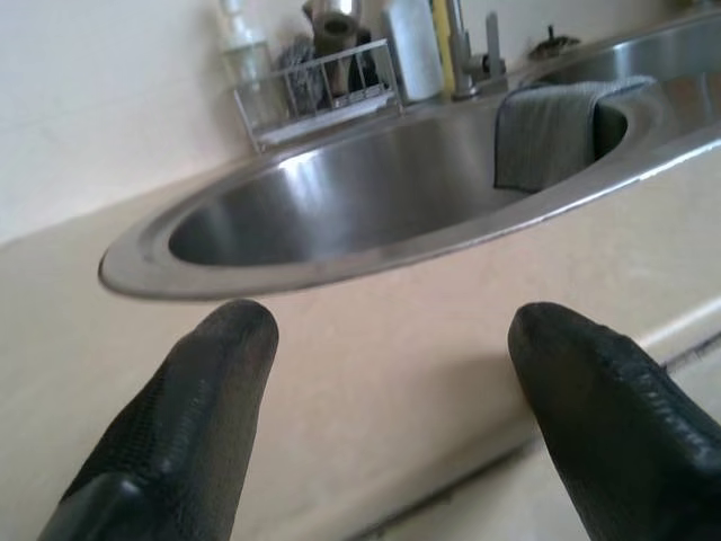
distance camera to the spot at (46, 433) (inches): 6
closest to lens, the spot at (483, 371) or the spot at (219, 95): spot at (483, 371)
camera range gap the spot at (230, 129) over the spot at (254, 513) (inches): 20
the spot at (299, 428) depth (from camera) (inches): 4
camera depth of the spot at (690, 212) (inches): 6
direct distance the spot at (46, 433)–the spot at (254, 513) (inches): 4
